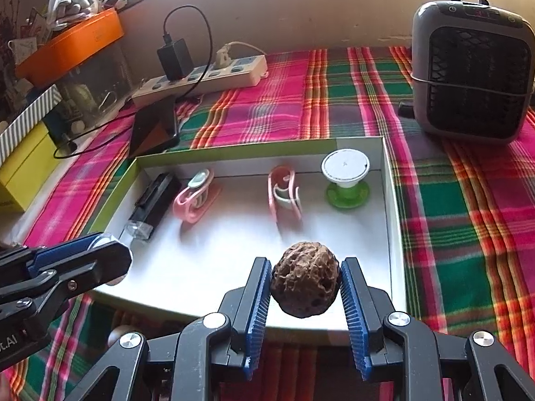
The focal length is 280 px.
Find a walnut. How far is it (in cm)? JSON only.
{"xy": [305, 285], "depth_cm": 10.3}
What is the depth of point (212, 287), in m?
0.18
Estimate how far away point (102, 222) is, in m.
0.21
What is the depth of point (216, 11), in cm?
46.4
